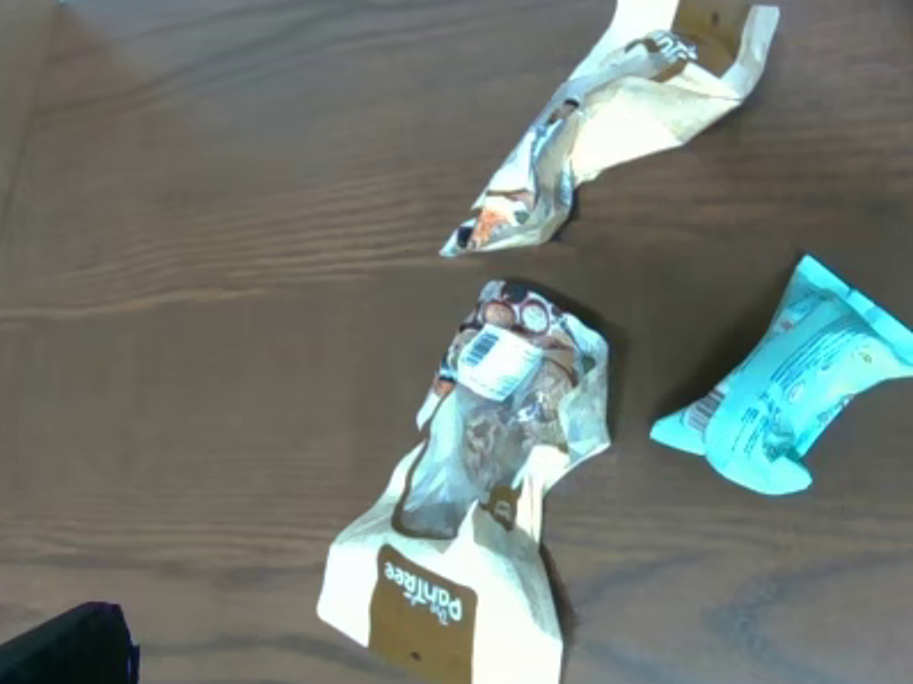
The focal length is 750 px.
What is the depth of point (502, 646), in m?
0.366
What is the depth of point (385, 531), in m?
0.405
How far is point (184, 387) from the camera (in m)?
0.524
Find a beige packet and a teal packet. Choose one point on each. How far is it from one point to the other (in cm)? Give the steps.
Beige packet: pixel (435, 589), depth ≈ 37.8 cm
Teal packet: pixel (836, 346), depth ≈ 34.8 cm
Offset in the image plane ≈ 22.6 cm
Depth offset = 37.8 − 34.8 = 3.0 cm
Straight-line distance = √(offset in the image plane² + depth offset²) = √(22.6² + 3.0²) = 22.8 cm
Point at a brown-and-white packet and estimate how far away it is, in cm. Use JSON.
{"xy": [669, 72], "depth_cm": 40.5}
